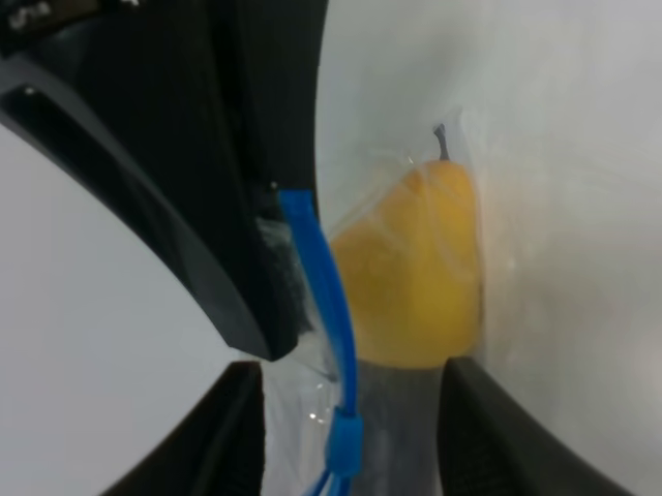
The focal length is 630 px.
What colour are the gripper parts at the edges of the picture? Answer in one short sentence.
They are black.

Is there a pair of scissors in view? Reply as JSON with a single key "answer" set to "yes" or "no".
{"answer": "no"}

Check whether the distance from the camera to the point at [25, 190] is below 750 mm.
Yes

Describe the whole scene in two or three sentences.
A clear plastic bag with a blue zipper strip lies on a plain pale grey surface. Inside it is a yellow-orange object that looks like a pear, with a dark stem. Dark gripper parts come into view from the top left and the bottom of the picture.

What's the camera depth reading for the yellow pear at [414, 280] (mm)?
243 mm

which one is more distant the point at [550, 304] or the point at [169, 70]
The point at [550, 304]

How far does the blue zipper strip at [316, 259] lie from the point of view of this shot (mm)?
124 mm

